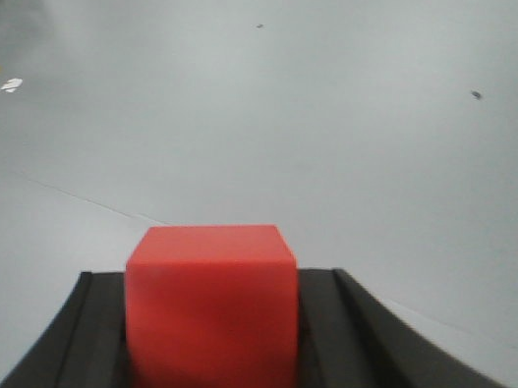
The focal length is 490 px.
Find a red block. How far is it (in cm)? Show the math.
Position in the image: (212, 291)
Endpoints: (127, 325), (297, 323)
Apparent size = sqrt((297 - 127)^2 + (325 - 323)^2) = 170 px
Real size ≈ 3.2 cm
Depth = focal length * real size / apparent size = 490 * 3.2 / 170 = 9.2 cm
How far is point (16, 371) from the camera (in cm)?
7.9
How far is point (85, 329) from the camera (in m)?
0.091
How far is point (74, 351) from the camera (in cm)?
8.5
